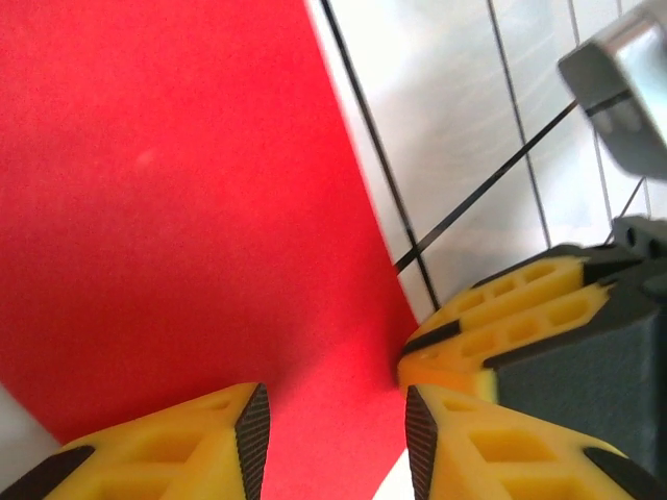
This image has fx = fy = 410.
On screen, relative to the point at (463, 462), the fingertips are higher.
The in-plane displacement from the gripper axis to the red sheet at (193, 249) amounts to 3.3 cm to the left and 3.1 cm up.
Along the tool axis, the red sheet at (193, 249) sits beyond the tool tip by 1.5 cm.
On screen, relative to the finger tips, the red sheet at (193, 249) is higher.
